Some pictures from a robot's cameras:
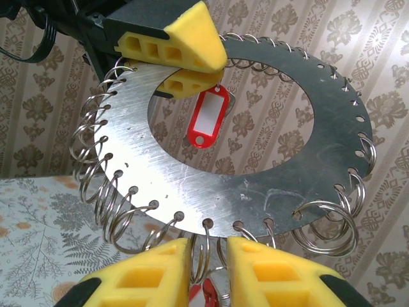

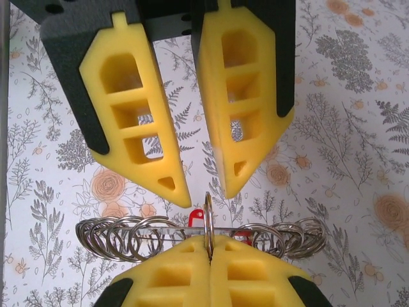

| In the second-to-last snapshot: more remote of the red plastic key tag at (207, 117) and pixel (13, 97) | pixel (13, 97) |
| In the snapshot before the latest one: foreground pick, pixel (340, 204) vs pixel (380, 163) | pixel (340, 204) |
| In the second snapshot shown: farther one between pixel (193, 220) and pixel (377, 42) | pixel (377, 42) |
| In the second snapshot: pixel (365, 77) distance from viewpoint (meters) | 0.380 |
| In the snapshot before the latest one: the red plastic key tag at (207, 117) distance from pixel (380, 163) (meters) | 0.472 |
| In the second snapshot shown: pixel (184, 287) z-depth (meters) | 0.059 |
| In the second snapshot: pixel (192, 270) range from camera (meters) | 0.069 |
